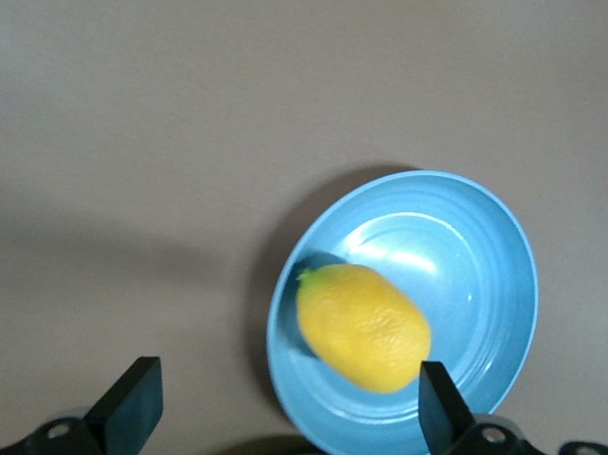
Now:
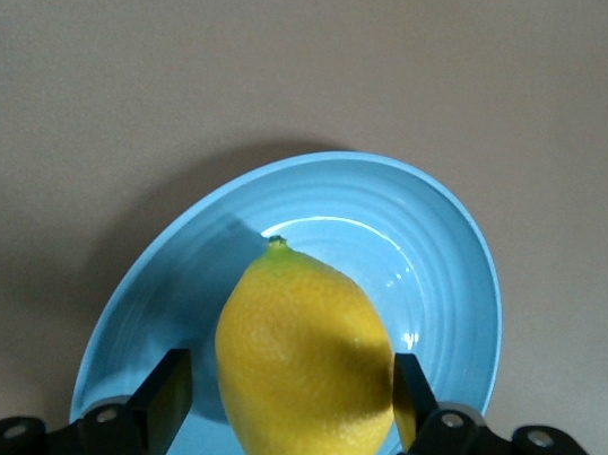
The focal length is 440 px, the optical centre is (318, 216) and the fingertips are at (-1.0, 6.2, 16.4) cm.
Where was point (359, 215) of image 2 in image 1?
[419, 208]
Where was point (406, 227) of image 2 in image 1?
[455, 213]
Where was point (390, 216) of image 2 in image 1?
[442, 207]
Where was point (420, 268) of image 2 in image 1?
[472, 242]
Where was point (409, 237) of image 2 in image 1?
[460, 220]
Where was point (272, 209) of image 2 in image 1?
[356, 216]
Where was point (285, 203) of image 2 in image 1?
[364, 211]
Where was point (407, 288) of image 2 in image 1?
[464, 259]
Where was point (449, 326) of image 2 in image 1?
[498, 289]
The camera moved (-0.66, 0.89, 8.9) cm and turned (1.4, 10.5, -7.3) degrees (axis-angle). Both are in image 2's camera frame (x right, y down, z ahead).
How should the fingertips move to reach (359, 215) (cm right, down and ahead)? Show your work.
Same point in image 1: (419, 208)
Lens distortion: small
With the camera's turn undone = (419, 208) rotated by (-1.4, -10.5, 7.3) degrees = (336, 226)
Shift in x = 336 − 359 = -23 px
Pixels from centre = 336 − 318 = 18 px
Depth = (focal length × move right − pixels from centre × move ahead) / shift = (440 × (-0.66) − 18 × 8.9) / (-23) = (-290.4 − 160.2) / (-23) = -450.6 / (-23) = 19.6 cm
Right of the camera = (x − centre x) × depth / focal length = (359 − 318) × 19.6 / 440 = 1.8 cm
Down from the camera = (y − centre y) × depth / focal length = (215 − 216) × 19.6 / 440 = 0.0 cm
From the fingertips = (right, down, depth) − fingertips = (1.8, 0.0, 19.6) − (-1.0, 6.2, 16.4) = (2.8, -6.2, 3.2) cm
If I closed now, would that point be between the fingertips? no
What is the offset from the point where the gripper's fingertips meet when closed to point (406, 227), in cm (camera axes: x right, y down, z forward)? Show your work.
Same point in image 1: (455, 213)
Lens distortion: small
With the camera's turn undone = (455, 213) rotated by (-1.4, -10.5, 7.3) degrees = (369, 235)
Shift in x = 369 − 406 = -37 px
Pixels from centre = 369 − 318 = 51 px
Depth = (focal length × move right − pixels from centre × move ahead) / shift = (440 × (-0.66) − 51 × 8.9) / (-37) = (-290.4 − 453.9) / (-37) = -744.3 / (-37) = 20.1 cm
Right of the camera = (x − centre x) × depth / focal length = (406 − 318) × 20.1 / 440 = 4.0 cm
Down from the camera = (y − centre y) × depth / focal length = (227 − 216) × 20.1 / 440 = 0.5 cm
From the fingertips = (right, down, depth) − fingertips = (4.0, 0.5, 20.1) − (-1.0, 6.2, 16.4) = (5.0, -5.7, 3.7) cm
If I closed now, would that point be between the fingertips? no
